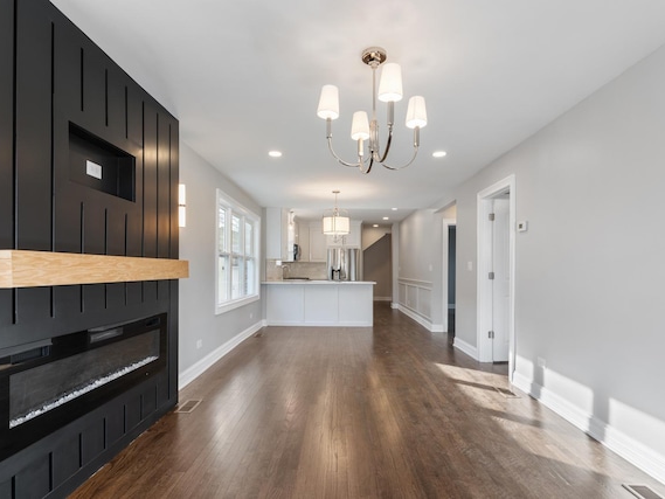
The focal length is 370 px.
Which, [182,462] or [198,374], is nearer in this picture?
[182,462]

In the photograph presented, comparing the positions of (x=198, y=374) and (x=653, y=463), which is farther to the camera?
(x=198, y=374)

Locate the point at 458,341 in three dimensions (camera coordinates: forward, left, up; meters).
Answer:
(5.40, -1.84, -1.35)

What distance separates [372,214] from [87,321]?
7094 millimetres

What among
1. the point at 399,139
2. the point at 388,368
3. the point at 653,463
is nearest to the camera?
the point at 653,463

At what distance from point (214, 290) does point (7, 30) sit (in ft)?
10.8

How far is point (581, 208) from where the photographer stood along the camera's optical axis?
2727mm

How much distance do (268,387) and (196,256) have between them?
155 cm

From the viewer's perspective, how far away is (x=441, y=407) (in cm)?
309

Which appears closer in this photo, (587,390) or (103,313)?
(103,313)

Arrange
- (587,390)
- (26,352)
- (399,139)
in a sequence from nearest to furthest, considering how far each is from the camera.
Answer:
(26,352), (587,390), (399,139)

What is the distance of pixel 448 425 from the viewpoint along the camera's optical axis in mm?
2725

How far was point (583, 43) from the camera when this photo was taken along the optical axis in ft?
6.57

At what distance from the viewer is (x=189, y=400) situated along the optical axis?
3223 millimetres

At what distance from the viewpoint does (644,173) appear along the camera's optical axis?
7.10 ft

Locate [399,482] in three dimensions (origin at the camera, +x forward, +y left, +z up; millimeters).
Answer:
(2019, -364, -1271)

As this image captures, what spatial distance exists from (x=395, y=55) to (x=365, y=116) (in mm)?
366

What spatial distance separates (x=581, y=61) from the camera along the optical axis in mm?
2177

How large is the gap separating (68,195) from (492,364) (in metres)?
4.53

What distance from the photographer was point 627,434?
2265 mm

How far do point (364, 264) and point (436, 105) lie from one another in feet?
30.8

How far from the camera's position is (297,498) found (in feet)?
6.13

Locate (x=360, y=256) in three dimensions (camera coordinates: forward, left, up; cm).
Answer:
(1005, -76, -19)
